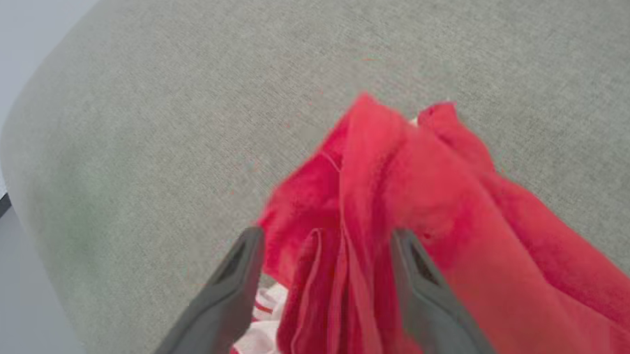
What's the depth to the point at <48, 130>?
32.6 centimeters.

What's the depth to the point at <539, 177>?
16.7 centimeters.

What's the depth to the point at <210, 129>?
25.0 centimeters.

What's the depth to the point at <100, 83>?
32.0 centimeters.

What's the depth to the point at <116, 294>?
24.5 centimeters.

